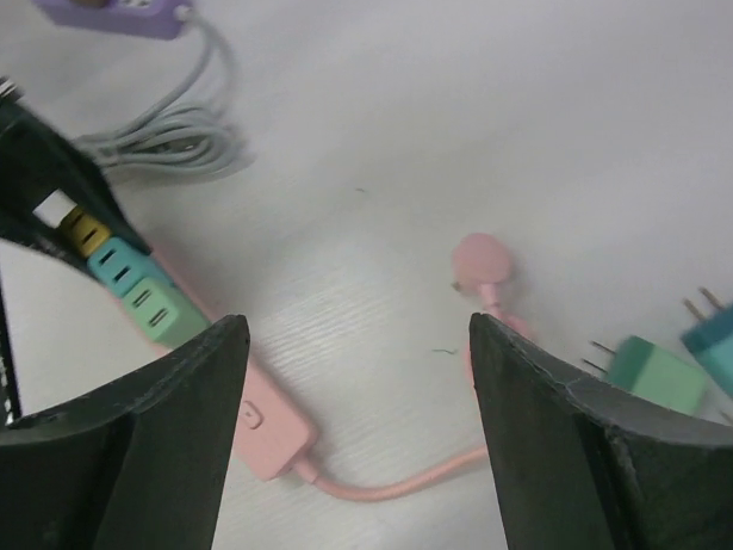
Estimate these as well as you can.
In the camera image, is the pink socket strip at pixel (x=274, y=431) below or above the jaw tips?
Below

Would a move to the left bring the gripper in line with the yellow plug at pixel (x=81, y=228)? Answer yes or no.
Yes

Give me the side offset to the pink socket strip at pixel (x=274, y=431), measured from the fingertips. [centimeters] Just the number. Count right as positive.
-5.2

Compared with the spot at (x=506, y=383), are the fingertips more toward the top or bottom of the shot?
Top

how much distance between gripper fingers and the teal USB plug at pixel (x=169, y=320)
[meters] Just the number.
0.192

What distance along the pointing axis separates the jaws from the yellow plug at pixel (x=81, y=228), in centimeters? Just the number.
15.5

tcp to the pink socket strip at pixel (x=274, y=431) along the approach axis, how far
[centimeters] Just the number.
4.0

